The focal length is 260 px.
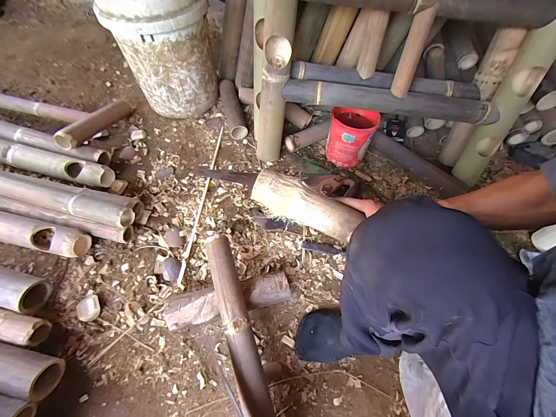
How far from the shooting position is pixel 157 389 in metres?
0.527

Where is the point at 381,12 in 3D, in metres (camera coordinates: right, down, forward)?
(0.251, -0.474, 0.629)

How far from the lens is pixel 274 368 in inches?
21.72

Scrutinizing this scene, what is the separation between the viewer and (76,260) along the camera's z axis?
65.3 centimetres

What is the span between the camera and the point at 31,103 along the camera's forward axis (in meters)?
0.838

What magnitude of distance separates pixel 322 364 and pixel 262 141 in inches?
23.82

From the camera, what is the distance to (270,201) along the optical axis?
20.47 inches

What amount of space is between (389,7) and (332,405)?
2.907 ft

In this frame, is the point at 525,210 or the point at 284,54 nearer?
the point at 525,210

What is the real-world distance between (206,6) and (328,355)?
37.21 inches

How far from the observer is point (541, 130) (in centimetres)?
90.9

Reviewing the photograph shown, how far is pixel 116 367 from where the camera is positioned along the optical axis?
21.33 inches

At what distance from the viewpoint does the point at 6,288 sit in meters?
0.540

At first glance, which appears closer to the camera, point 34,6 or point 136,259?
point 136,259

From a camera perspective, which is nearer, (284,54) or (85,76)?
(284,54)

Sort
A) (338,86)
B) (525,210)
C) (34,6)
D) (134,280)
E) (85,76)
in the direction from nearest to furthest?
1. (525,210)
2. (134,280)
3. (338,86)
4. (85,76)
5. (34,6)

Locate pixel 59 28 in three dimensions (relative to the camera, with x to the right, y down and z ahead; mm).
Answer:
(-1002, -825, 1197)

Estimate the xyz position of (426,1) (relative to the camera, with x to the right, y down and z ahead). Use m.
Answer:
(0.330, -0.462, 0.580)

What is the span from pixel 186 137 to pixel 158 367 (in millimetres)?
677

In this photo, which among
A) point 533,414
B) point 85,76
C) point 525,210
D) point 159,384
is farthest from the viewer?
point 85,76

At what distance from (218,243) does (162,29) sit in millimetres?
577

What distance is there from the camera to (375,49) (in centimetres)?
68.6

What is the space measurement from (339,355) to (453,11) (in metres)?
0.803
